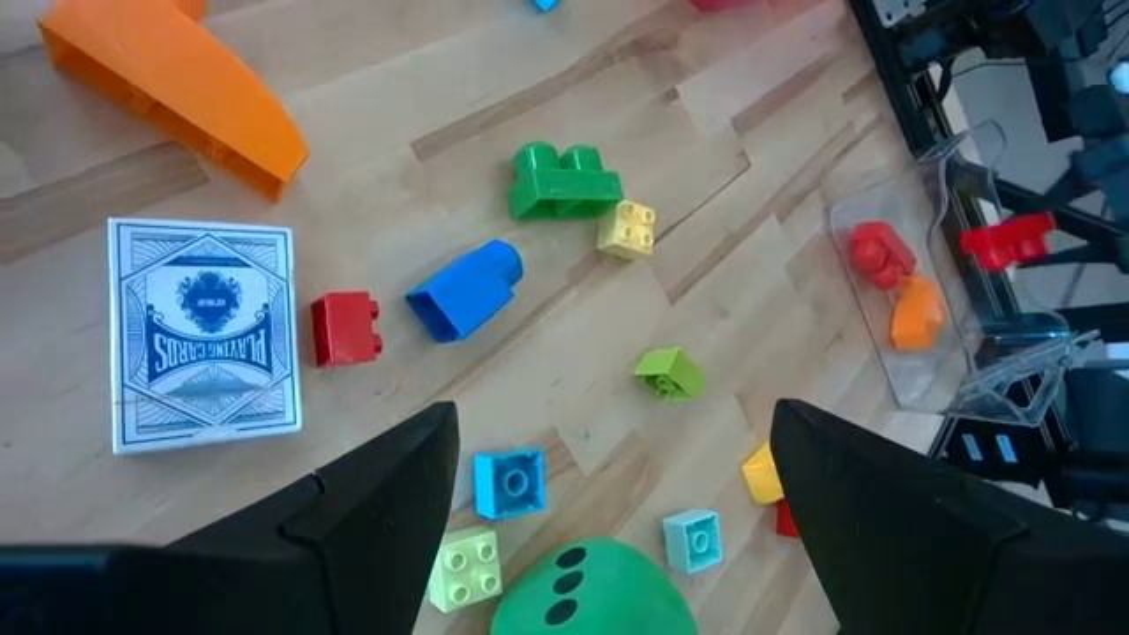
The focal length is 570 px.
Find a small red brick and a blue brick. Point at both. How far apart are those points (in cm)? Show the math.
Small red brick: at (344, 327), depth ~ 25.3 cm
Blue brick: at (463, 288), depth ~ 28.5 cm
Offset across the image ~ 5.0 cm
Depth offset = 28.5 - 25.3 = 3.2 cm
Total distance = sqrt(offset across the image**2 + depth offset**2) = sqrt(5.0**2 + 3.2**2) = 5.9 cm
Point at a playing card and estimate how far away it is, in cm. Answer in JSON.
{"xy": [201, 327], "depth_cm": 23.1}
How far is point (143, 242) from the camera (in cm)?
22.3
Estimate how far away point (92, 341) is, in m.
0.23
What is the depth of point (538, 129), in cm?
36.1
